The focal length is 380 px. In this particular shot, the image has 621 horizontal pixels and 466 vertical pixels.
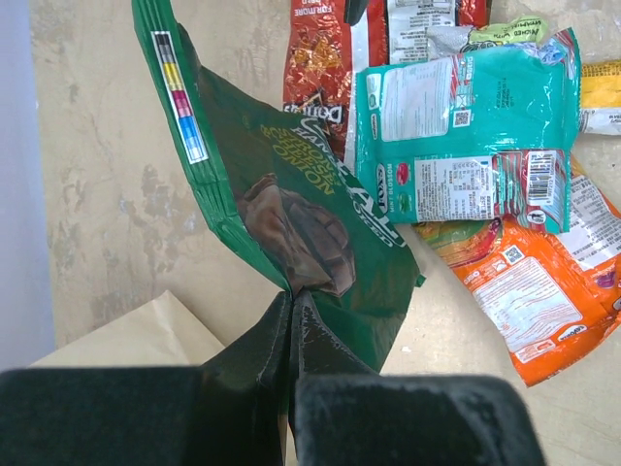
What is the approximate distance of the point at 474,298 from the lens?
29.9 cm

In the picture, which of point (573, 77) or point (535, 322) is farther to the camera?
point (535, 322)

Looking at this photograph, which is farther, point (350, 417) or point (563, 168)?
point (563, 168)

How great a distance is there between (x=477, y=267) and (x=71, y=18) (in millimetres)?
551

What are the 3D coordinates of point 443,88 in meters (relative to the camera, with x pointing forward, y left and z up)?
(0.281, -0.096, 0.110)

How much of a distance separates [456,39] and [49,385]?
0.332 m

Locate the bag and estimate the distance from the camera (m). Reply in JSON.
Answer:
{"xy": [291, 184], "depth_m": 0.214}

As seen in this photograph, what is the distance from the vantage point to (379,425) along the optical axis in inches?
1.18

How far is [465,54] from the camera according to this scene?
27.4cm

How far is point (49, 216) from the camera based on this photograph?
0.505m

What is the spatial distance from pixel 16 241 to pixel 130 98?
0.247 metres

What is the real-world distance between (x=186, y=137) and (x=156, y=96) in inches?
13.86

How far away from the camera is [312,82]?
0.352 metres

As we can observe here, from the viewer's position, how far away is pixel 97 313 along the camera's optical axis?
1.600 ft

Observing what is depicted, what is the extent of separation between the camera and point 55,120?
1.601ft

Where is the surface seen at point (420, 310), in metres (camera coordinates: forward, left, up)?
(0.347, -0.097, -0.068)

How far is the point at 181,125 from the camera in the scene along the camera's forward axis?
0.133 metres
